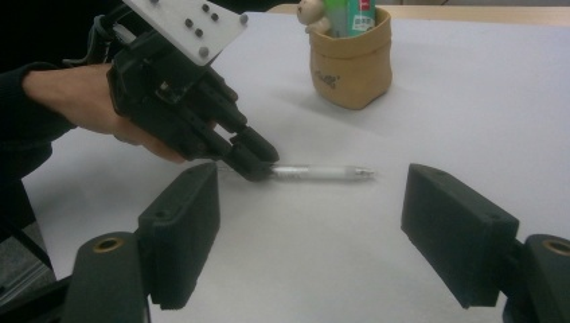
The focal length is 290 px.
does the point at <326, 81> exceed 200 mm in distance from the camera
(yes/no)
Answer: yes
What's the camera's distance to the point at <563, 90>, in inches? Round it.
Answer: Its depth is about 10 in.
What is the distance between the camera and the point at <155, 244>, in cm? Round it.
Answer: It's about 7 cm away.
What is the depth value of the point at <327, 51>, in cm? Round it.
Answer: The point at <327, 51> sits about 27 cm away.
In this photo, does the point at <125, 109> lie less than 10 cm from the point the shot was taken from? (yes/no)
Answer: no
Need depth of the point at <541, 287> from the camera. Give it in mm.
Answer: It's 54 mm away.
